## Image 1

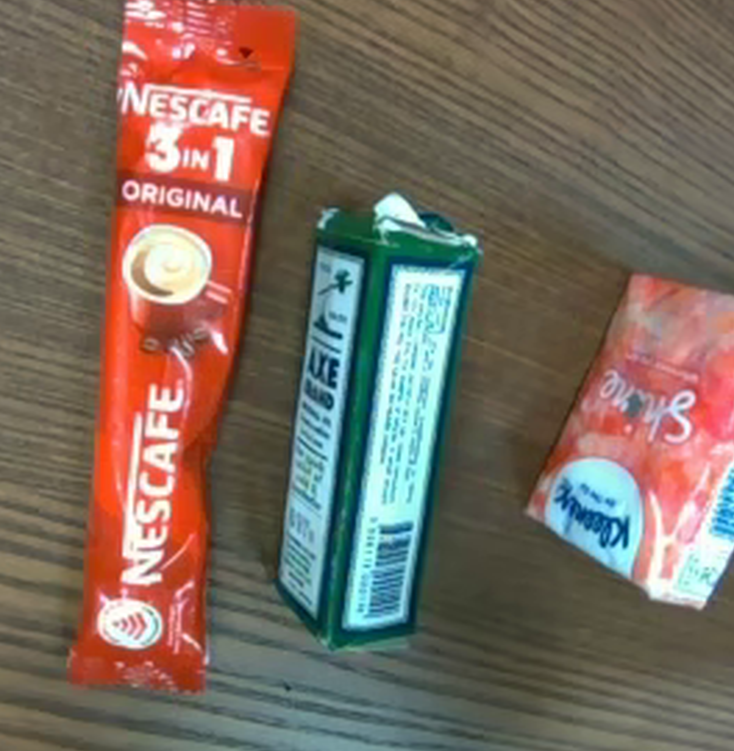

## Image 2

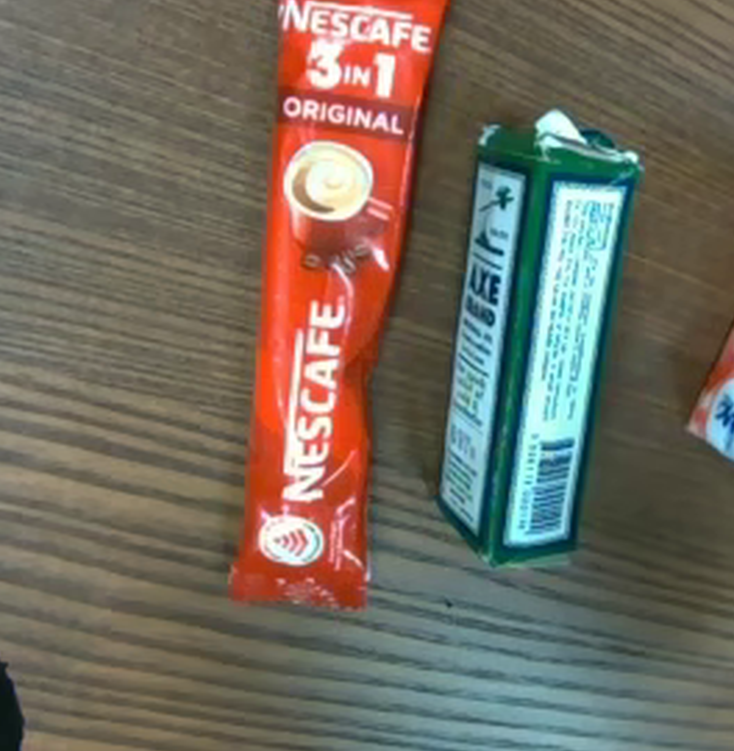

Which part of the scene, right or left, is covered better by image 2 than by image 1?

left

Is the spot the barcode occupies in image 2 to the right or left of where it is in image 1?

right

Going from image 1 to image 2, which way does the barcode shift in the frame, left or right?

right

